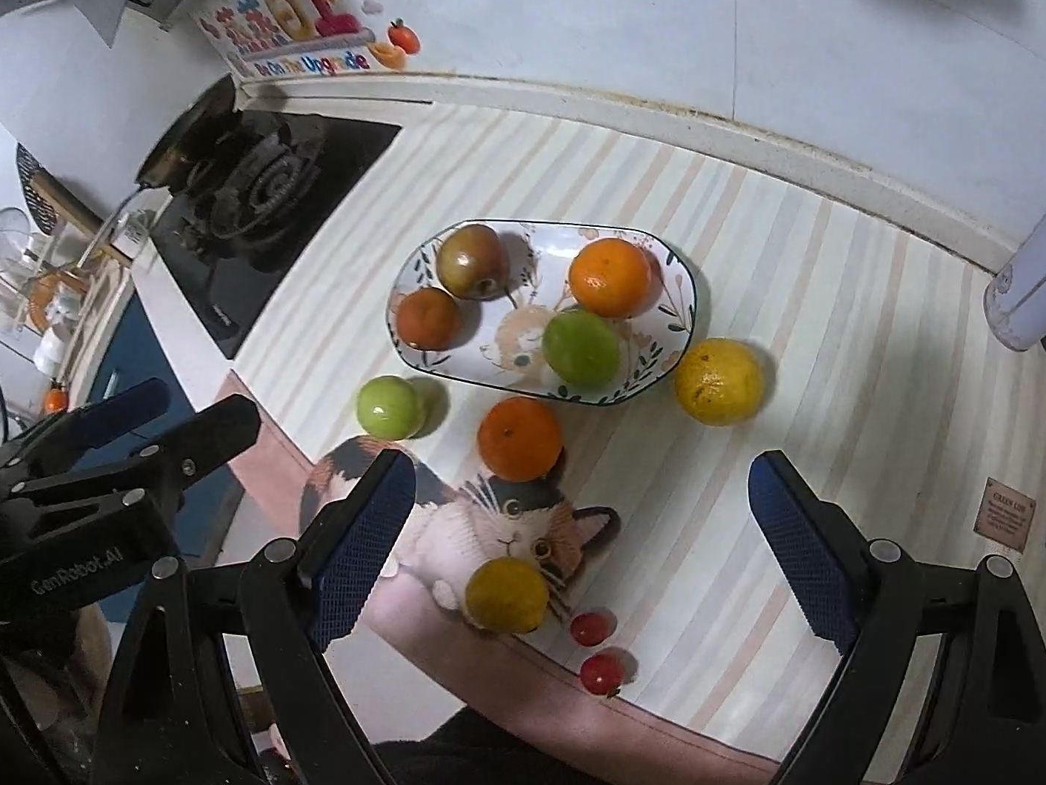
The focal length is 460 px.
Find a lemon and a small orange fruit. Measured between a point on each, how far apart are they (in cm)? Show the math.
Lemon: at (716, 379), depth ~ 29.2 cm
Small orange fruit: at (518, 439), depth ~ 31.2 cm
Offset in the image plane ~ 14.0 cm
Depth offset = 31.2 - 29.2 = 2.0 cm
Total distance = sqrt(offset in the image plane**2 + depth offset**2) = sqrt(14.0**2 + 2.0**2) = 14.1 cm
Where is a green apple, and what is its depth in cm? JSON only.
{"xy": [391, 413], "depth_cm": 34.4}
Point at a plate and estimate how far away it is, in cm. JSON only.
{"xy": [498, 352], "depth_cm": 38.8}
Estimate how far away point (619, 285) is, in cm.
34.2
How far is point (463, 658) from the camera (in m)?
0.288
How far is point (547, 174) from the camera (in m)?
0.478
